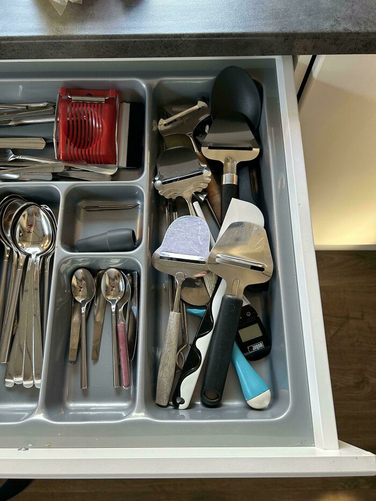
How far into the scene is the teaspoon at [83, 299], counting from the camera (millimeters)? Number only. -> 617
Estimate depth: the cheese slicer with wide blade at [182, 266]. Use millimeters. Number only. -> 594
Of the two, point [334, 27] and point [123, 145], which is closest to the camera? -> point [334, 27]
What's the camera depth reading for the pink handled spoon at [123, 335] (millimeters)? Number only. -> 593
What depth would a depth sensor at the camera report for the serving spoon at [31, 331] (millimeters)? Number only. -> 602
